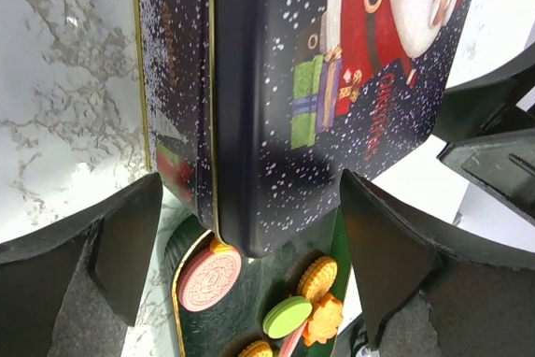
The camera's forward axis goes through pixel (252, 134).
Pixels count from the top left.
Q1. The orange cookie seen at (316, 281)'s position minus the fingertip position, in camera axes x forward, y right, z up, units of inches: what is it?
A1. (6.8, 2.3, -4.4)

